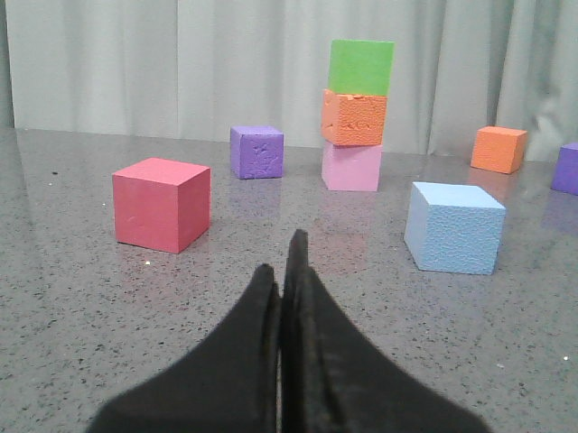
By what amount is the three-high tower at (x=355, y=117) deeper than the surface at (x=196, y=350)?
44.4cm

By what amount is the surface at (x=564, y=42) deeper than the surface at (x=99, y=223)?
30.5cm

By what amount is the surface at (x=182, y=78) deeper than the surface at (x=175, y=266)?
40.8cm

